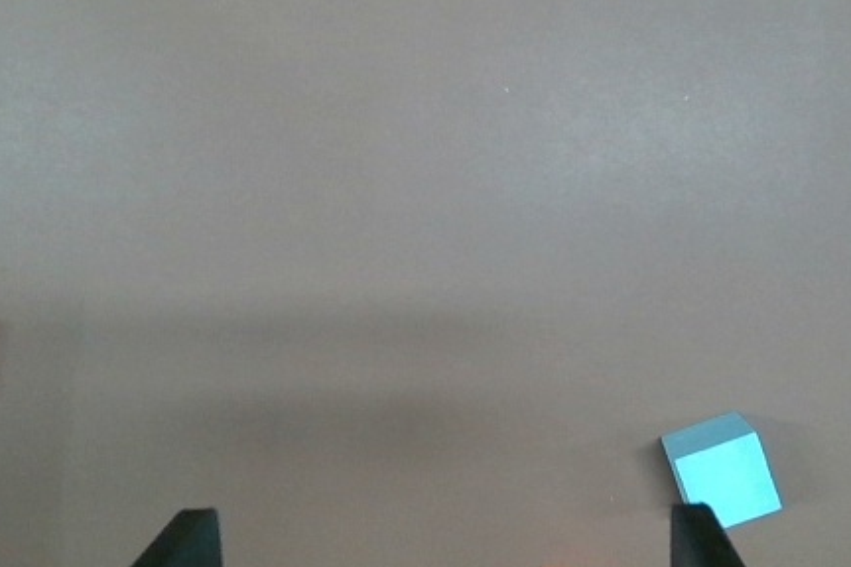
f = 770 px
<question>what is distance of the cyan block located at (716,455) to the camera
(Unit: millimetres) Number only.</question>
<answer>536</answer>
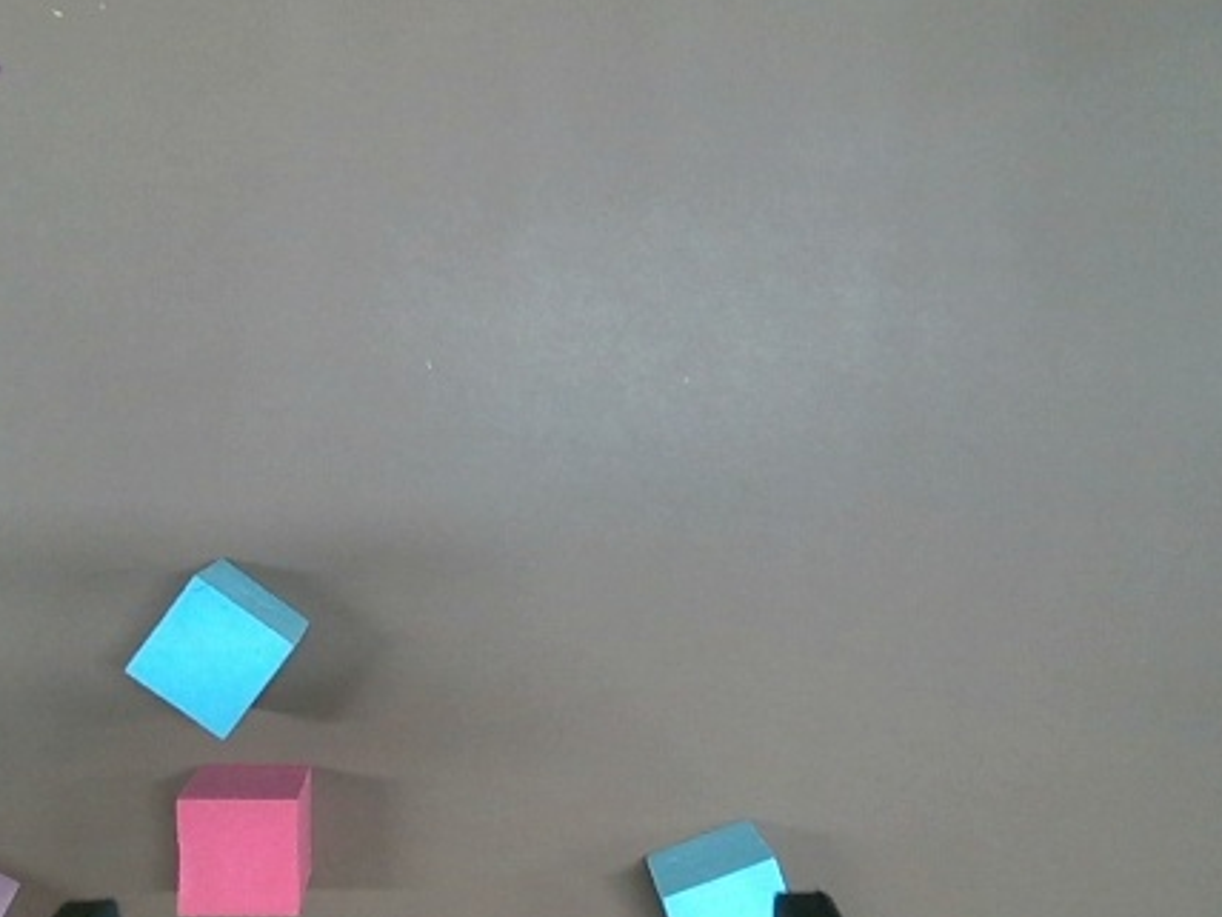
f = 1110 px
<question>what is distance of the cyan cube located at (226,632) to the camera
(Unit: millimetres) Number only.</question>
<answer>530</answer>
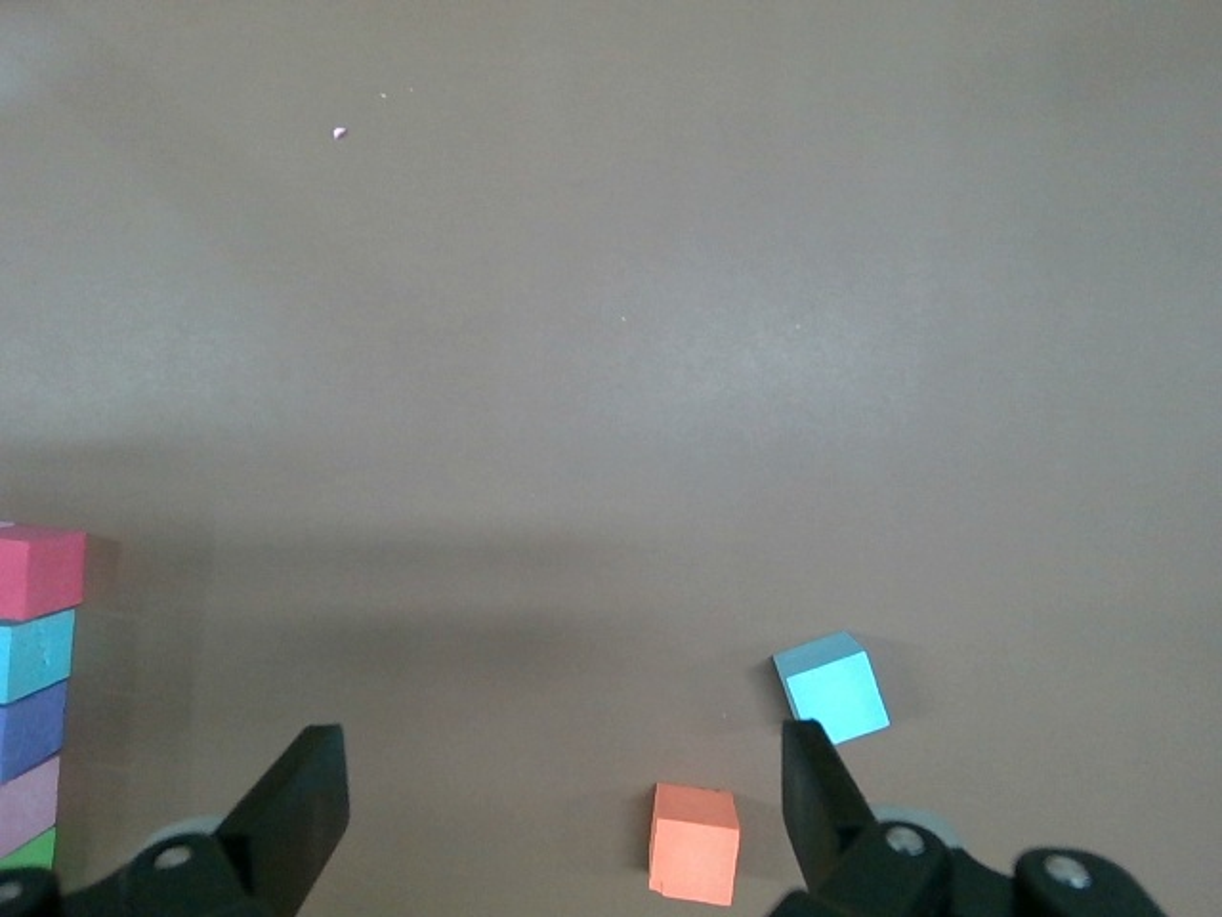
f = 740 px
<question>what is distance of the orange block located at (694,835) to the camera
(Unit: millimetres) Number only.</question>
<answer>548</answer>
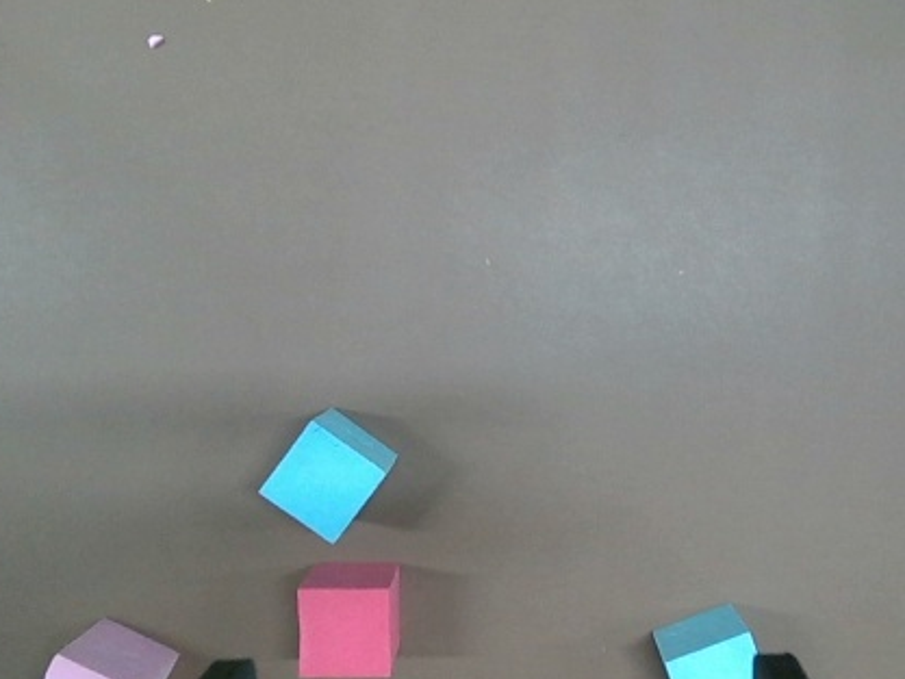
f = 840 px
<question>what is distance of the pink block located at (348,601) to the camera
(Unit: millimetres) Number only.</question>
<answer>546</answer>
